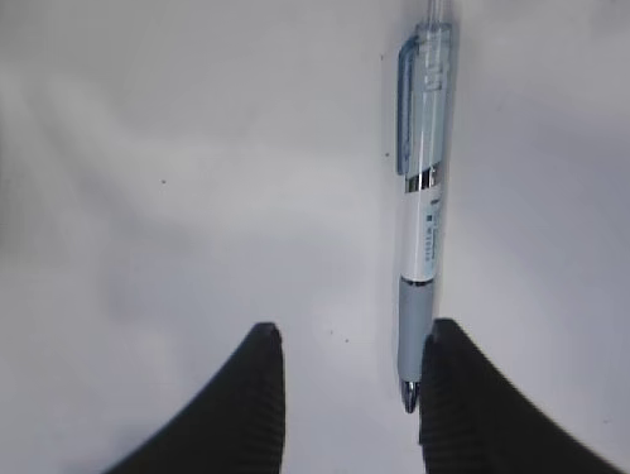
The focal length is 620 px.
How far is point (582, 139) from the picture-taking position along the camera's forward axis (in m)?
0.18

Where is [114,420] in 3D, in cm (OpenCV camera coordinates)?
(-8.9, 8.1, 28.9)

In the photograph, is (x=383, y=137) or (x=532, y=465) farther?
(x=383, y=137)

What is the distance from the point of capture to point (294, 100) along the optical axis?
0.21 meters

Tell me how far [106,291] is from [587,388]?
0.19 meters

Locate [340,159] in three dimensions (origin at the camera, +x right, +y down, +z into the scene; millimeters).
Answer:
(9, -26, 210)

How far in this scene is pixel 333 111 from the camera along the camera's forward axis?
0.670ft

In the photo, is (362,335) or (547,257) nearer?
(547,257)

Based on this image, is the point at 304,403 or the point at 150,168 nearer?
the point at 150,168

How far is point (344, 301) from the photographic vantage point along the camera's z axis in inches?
9.11

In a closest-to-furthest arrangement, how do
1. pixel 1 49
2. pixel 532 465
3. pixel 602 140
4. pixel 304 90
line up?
pixel 532 465 < pixel 602 140 < pixel 304 90 < pixel 1 49

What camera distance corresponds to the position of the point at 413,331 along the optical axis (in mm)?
218

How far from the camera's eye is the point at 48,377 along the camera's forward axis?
0.29 metres

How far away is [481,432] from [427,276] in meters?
0.13

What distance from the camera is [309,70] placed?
7.92 inches

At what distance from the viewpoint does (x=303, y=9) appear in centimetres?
19.4

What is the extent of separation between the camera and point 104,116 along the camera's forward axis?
0.23 metres

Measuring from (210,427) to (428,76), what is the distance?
133 mm

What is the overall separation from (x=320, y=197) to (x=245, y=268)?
4.3 centimetres

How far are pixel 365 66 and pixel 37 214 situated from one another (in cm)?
14.7

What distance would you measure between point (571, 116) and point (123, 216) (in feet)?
0.54

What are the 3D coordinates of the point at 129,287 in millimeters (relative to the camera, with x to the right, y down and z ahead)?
(-74, 20, 257)

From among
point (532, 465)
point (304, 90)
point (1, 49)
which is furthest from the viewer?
point (1, 49)
